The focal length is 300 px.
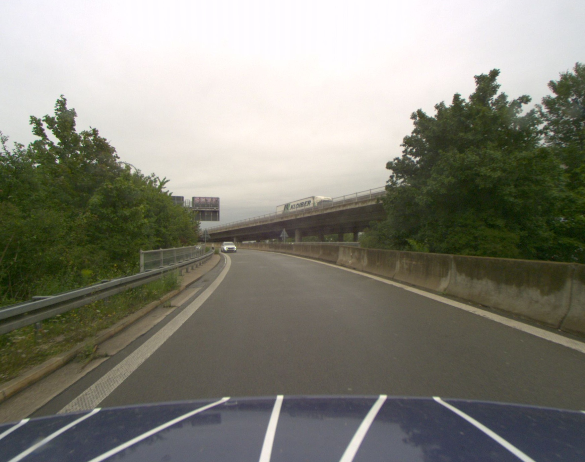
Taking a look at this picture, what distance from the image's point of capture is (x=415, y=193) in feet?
39.9

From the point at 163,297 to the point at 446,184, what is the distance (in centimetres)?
946

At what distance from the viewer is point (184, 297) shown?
9398 millimetres

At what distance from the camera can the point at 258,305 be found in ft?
25.6

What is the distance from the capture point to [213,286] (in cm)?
1130

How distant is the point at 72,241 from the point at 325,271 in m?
10.9

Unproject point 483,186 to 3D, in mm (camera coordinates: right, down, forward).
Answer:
(5606, -1278, 9288)

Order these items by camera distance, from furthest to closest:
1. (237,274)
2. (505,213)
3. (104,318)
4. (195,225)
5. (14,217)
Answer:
(195,225), (237,274), (505,213), (14,217), (104,318)

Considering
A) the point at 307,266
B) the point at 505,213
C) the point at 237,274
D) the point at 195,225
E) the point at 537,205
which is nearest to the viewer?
the point at 537,205

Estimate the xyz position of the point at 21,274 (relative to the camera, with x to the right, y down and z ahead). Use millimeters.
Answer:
(-6341, 1012, 6842)

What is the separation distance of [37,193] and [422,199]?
45.1ft

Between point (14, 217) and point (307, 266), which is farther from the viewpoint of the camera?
point (307, 266)

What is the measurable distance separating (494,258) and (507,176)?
258 cm

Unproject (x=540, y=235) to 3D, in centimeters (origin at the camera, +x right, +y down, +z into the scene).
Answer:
(796, 17, 1015)

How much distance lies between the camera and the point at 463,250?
1035cm

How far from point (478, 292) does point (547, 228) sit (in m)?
8.43

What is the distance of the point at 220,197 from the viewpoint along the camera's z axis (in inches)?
2168

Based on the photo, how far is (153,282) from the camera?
860 cm

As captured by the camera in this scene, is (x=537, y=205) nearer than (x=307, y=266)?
Yes

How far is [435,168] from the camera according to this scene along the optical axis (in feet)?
38.6

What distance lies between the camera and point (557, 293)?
4855 millimetres

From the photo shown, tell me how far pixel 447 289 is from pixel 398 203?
19.0 ft

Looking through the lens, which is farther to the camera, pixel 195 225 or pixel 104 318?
pixel 195 225
